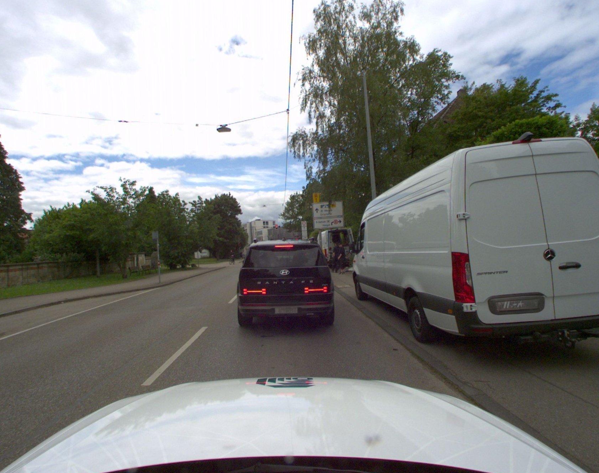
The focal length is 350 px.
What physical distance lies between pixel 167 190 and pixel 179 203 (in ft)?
6.95

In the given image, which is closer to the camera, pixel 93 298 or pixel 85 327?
pixel 85 327

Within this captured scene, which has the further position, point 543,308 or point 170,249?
point 170,249

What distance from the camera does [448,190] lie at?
4.28 m

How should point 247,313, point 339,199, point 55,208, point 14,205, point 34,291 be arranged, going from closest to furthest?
point 247,313 → point 34,291 → point 339,199 → point 55,208 → point 14,205

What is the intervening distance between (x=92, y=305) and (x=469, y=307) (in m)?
12.1

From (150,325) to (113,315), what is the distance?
2819 mm

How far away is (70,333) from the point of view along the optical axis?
700 cm

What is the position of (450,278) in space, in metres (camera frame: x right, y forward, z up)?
(1.80, 4.26, -0.50)

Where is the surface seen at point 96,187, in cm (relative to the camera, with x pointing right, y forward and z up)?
(-1234, 2045, 292)

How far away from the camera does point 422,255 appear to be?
4935 millimetres

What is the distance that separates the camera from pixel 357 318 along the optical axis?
7.39m

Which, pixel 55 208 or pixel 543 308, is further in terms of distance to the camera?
pixel 55 208

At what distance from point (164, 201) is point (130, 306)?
2210 centimetres

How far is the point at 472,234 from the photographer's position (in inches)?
162

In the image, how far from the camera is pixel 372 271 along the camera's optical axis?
7.87 meters

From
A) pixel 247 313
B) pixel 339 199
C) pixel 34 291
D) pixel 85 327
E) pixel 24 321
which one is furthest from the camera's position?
pixel 339 199

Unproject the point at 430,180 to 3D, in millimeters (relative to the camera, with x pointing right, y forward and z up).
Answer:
(1762, 4840, 747)

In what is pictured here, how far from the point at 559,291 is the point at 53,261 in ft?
102

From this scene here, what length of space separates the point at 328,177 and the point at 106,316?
16.3 m

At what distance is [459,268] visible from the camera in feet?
13.2

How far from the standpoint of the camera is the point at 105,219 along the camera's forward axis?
2052 cm

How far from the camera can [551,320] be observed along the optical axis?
396cm
